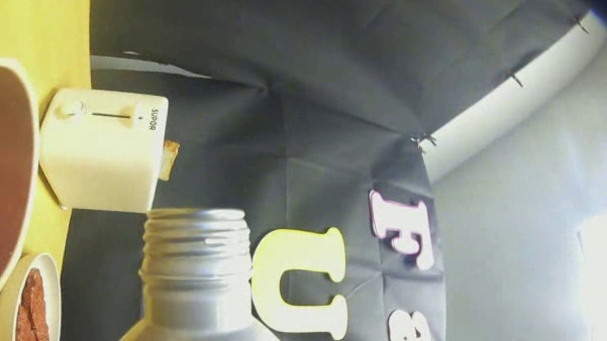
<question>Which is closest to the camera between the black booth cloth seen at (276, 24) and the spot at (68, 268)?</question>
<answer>the spot at (68, 268)</answer>
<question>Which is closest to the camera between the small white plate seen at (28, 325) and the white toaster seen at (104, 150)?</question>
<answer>the small white plate</answer>
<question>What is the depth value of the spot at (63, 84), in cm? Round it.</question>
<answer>I'd say 37 cm.</answer>
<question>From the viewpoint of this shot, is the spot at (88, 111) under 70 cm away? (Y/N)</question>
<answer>Y</answer>
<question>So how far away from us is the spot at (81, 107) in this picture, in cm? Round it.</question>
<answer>Its depth is about 33 cm.</answer>
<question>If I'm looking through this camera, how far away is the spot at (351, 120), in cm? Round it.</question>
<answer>I'd estimate 137 cm.</answer>
